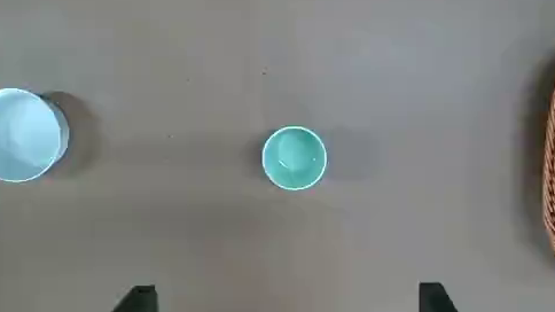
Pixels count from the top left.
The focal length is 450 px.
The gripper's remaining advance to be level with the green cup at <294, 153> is 0.436 m.
